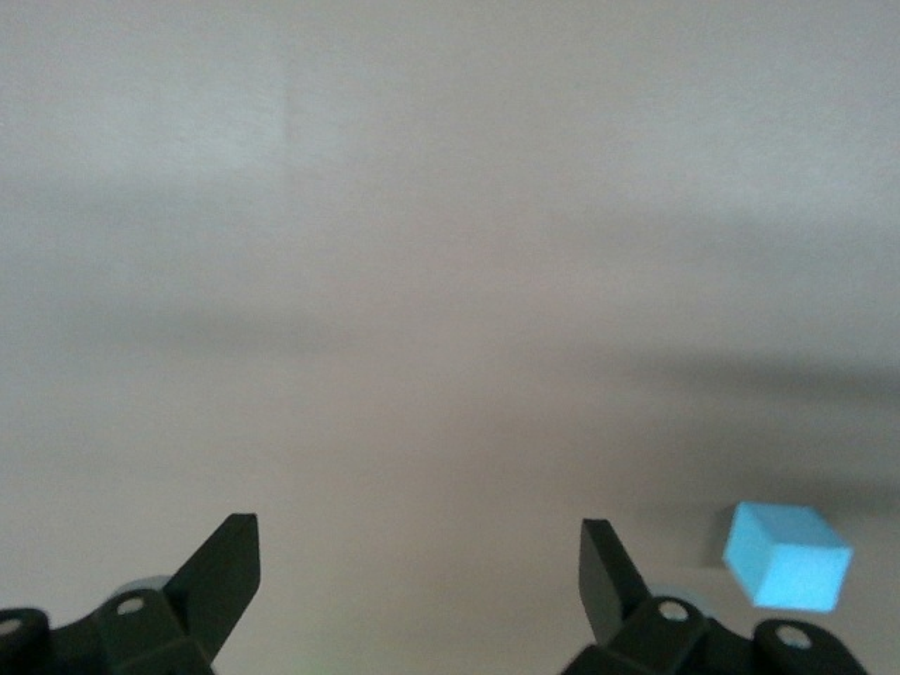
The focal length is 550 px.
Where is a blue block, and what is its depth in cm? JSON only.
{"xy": [789, 561], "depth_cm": 42.5}
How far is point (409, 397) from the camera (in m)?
0.46
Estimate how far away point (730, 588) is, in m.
0.49
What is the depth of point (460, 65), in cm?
38.8
